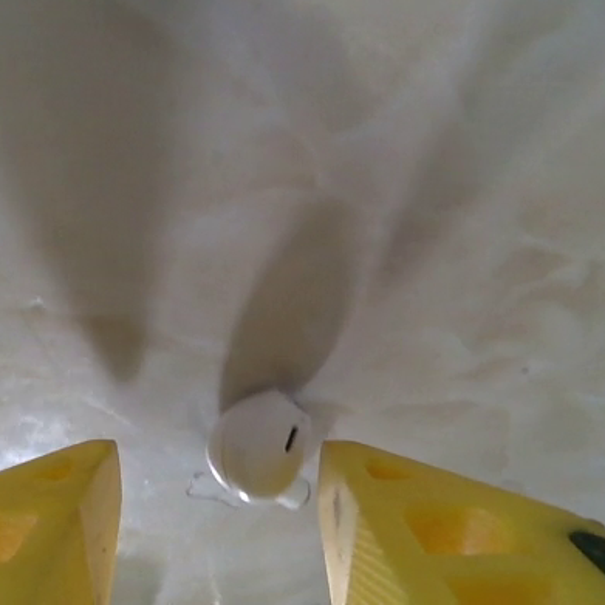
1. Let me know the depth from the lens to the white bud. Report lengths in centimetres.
9.2 centimeters.
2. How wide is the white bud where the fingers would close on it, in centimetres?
1.5 centimeters.
